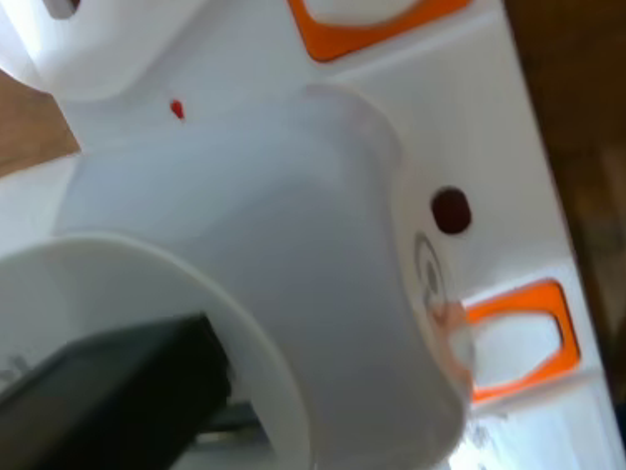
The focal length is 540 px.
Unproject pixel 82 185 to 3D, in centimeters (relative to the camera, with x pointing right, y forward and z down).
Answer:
(-2.2, 5.2, -0.5)

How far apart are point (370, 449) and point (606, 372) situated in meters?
0.069

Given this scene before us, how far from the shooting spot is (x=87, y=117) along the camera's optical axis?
0.082 m

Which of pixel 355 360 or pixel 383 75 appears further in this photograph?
pixel 383 75

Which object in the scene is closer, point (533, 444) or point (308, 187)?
point (308, 187)

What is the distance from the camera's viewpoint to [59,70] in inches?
3.07

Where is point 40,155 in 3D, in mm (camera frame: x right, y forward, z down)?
(-61, 124, -18)

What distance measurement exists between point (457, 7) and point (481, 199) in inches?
0.95

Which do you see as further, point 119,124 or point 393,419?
point 119,124

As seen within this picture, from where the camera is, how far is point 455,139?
0.069 metres

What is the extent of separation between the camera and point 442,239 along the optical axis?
0.234ft

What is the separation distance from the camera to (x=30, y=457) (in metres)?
0.031

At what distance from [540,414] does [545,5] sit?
0.202 feet

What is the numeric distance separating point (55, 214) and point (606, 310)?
8.8cm

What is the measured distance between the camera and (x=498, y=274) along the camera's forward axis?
0.074 meters

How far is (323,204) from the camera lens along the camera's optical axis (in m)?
0.045

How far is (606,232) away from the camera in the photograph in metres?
0.088

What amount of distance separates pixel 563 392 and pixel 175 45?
0.075 meters

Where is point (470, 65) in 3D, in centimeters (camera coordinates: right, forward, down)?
(2.0, 6.7, -2.1)

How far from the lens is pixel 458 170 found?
7.0 cm
